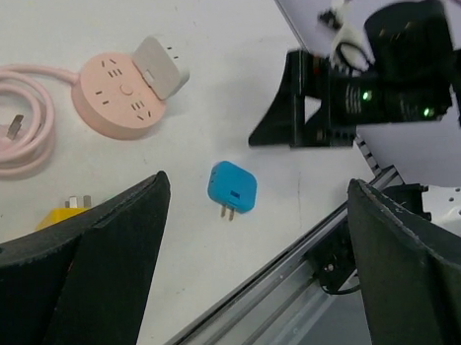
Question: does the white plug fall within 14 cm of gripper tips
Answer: no

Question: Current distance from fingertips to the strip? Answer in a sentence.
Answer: That's about 33.4 cm.

